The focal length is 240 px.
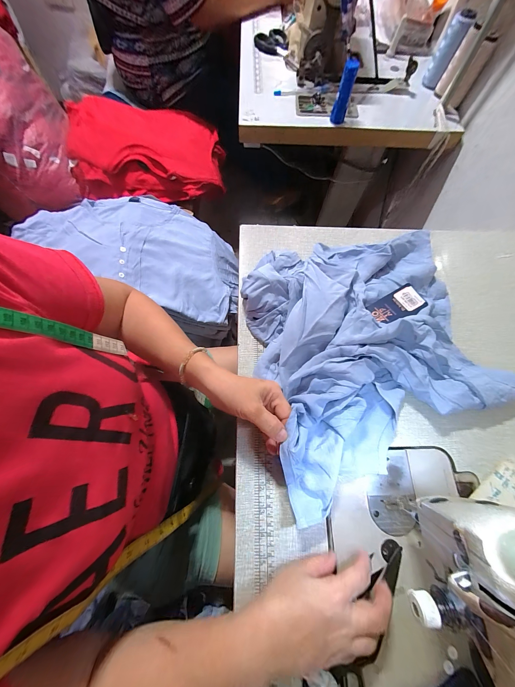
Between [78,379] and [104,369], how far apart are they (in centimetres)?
2.9

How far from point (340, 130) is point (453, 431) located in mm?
666

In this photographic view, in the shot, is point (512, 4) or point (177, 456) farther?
point (512, 4)

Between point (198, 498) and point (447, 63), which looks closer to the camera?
point (198, 498)

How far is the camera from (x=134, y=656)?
232 mm

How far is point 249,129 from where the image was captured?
570 millimetres

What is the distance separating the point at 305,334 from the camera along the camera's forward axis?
32.5cm

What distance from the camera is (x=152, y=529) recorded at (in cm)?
31.9

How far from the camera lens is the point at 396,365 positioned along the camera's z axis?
0.340 m

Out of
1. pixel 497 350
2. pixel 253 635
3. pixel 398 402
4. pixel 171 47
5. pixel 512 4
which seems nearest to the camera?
pixel 253 635

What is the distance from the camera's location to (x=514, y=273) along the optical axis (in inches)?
17.14

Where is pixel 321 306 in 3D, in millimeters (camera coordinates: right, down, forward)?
(88, -52, 335)

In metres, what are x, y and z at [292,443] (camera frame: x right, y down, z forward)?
(0.039, 0.114, 0.274)

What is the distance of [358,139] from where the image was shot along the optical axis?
58.0 cm

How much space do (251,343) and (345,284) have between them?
0.540ft

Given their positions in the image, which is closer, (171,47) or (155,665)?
(155,665)

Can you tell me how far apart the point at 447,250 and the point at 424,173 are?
0.371 meters

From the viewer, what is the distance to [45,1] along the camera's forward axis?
3.752 feet

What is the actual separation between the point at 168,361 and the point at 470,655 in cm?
48.0

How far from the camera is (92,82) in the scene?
116.2cm

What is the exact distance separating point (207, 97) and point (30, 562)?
129.7 centimetres

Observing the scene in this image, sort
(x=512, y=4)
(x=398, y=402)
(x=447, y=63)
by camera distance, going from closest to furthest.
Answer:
(x=398, y=402) < (x=512, y=4) < (x=447, y=63)

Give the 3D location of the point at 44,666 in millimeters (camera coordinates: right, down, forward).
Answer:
(-195, 295, 220)
